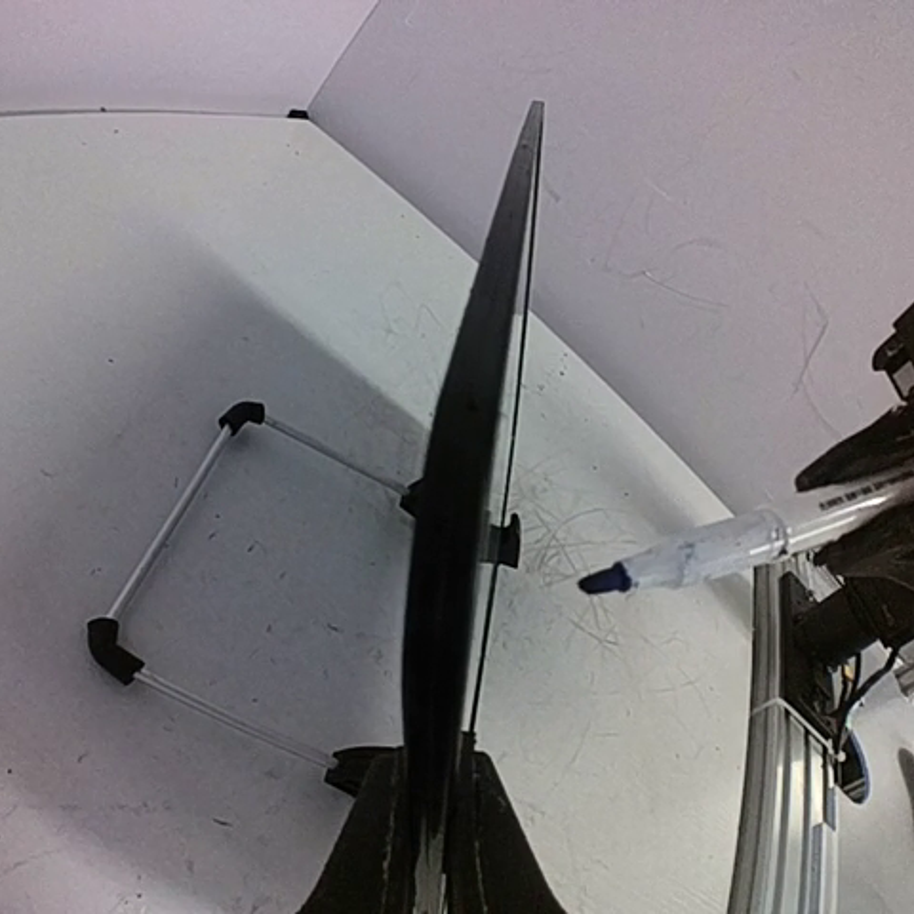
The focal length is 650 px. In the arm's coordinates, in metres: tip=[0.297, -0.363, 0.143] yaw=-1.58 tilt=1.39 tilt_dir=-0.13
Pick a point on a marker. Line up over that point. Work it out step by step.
Marker: at (815, 518)
Spot straight below the gripper: (195, 890)
Gap right in the image ≈ 0.035 m
Gap up in the image ≈ 0.025 m
Image right, in the arm's axes = (cos(yaw), sin(yaw)) = (cos(-1.58), sin(-1.58)) = (-0.009, -1.000)
Image up, in the arm's axes = (-sin(yaw), cos(yaw)) = (1.000, -0.009)
Move = gap right * image right + gap up * image up = 0.035 * (-0.009, -1.000) + 0.025 * (1.000, -0.009) = (0.025, -0.035) m
Goal = tip + move = (0.297, -0.363) + (0.025, -0.035) = (0.322, -0.398) m
Length of the move = sqrt(0.025^2 + (-0.035)^2) = 0.043 m
Already lined up (within 0.02 m)? 0.043 >= 0.02, so no
